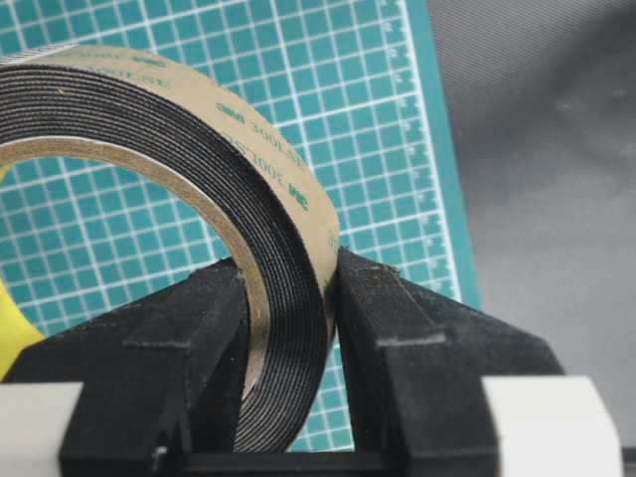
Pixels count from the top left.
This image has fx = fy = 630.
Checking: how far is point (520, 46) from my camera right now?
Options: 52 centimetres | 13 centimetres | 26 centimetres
26 centimetres

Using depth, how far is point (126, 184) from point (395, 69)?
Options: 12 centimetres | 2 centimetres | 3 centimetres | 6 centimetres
12 centimetres

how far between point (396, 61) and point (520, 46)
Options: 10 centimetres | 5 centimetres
5 centimetres

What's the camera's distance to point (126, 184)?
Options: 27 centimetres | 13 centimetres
27 centimetres

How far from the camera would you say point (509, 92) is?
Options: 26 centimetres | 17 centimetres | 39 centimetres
26 centimetres

